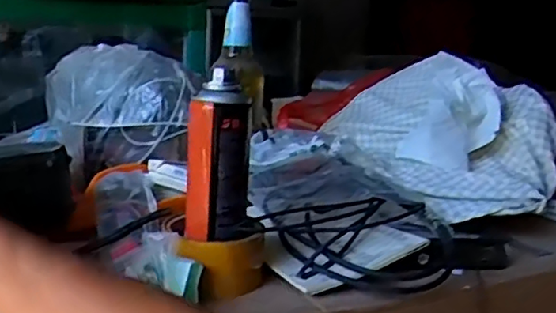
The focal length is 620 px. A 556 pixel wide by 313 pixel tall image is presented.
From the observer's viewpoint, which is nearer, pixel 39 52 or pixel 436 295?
pixel 436 295

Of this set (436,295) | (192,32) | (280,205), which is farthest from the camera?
(192,32)

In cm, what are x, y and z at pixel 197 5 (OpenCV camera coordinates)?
(-19.5, -36.6, 149.7)

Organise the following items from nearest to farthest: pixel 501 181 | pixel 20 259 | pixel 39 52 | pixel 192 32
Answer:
pixel 20 259
pixel 501 181
pixel 192 32
pixel 39 52

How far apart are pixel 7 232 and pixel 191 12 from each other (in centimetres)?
121.3

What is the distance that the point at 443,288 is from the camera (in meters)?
0.56

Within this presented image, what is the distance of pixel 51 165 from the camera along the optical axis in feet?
1.80

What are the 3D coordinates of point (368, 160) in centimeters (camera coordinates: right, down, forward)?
(10.5, 0.4, 71.7)

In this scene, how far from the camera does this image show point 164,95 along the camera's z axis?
75.3 centimetres

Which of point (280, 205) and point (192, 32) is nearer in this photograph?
point (280, 205)

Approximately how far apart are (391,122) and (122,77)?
1.187 ft

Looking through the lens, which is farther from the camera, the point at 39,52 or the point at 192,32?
the point at 39,52

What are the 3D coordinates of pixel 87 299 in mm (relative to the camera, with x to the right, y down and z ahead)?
(-101, 75, 325)

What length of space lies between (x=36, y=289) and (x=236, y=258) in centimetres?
19.9

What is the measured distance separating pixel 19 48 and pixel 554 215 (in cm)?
150.2

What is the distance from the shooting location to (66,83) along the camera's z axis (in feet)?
2.78

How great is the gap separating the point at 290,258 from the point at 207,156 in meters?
0.12

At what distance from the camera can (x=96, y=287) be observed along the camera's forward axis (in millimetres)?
329

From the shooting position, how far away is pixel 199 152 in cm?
51.3

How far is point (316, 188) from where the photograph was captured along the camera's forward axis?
2.111ft

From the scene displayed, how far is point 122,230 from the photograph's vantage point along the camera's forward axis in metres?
0.56

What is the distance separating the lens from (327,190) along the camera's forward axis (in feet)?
2.12

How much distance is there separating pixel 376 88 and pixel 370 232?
396mm
